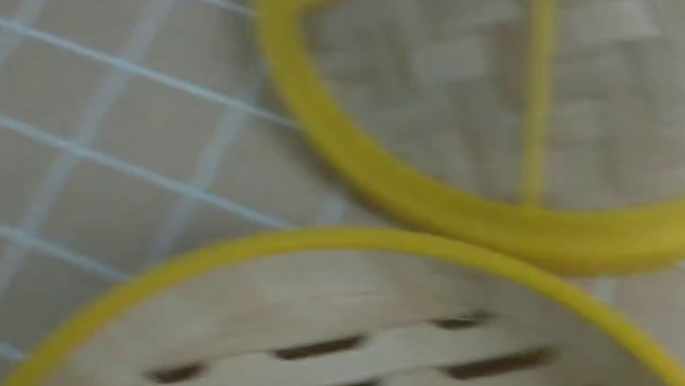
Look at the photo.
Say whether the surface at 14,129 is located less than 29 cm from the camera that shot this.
nope
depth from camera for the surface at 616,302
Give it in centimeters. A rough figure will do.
roughly 32 cm
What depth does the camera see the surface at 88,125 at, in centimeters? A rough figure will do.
roughly 40 cm
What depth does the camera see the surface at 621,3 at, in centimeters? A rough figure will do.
roughly 34 cm
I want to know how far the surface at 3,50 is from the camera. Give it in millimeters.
roughly 423 mm
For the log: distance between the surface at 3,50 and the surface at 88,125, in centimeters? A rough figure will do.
roughly 5 cm
